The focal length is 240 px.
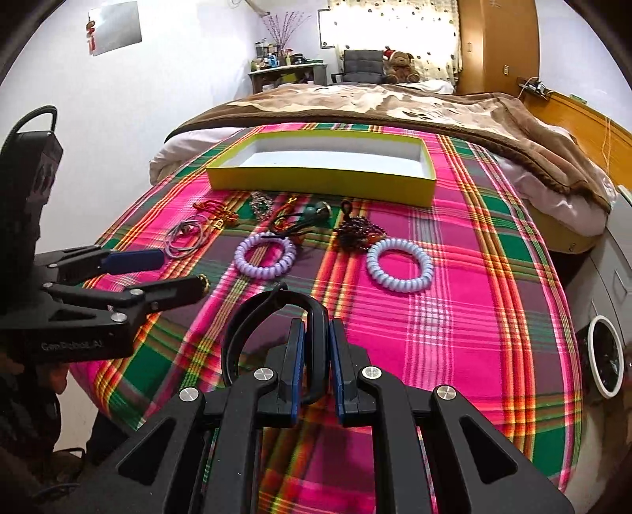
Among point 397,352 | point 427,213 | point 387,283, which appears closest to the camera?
point 397,352

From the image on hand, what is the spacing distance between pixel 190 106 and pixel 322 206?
1.902m

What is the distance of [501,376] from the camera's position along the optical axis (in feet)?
0.359

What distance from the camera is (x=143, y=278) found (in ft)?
0.642

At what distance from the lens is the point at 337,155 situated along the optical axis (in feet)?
1.106

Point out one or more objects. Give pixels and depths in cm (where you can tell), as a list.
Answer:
- black bracelet (276, 312)
- plaid blanket (454, 316): 14.5 cm

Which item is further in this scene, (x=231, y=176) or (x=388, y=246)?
(x=231, y=176)

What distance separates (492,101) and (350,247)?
1833 millimetres

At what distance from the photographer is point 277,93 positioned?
1.107 metres

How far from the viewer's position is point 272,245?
0.691 ft

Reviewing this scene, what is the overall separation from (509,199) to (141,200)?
0.549 metres

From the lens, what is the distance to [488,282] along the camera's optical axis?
0.161 metres

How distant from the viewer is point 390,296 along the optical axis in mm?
163

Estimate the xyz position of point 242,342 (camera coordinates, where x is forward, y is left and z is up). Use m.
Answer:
(0.116, 0.036, -0.039)

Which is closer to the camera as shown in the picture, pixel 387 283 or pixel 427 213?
pixel 387 283

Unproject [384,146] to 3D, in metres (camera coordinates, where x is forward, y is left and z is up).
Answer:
(0.325, -0.105, 0.180)

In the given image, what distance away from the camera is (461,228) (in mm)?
208

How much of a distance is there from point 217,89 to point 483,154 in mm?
2139
